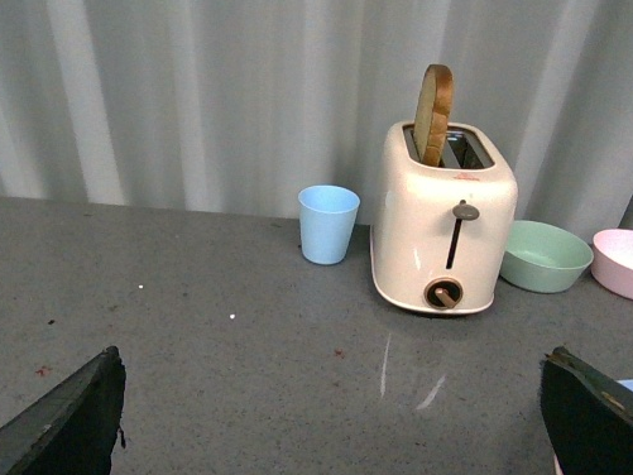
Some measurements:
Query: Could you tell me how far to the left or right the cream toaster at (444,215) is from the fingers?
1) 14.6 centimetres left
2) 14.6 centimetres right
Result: 2
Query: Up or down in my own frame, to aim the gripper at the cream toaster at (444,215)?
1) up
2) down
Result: 2
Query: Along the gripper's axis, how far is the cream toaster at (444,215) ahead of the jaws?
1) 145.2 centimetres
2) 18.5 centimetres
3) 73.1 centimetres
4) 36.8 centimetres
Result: 4
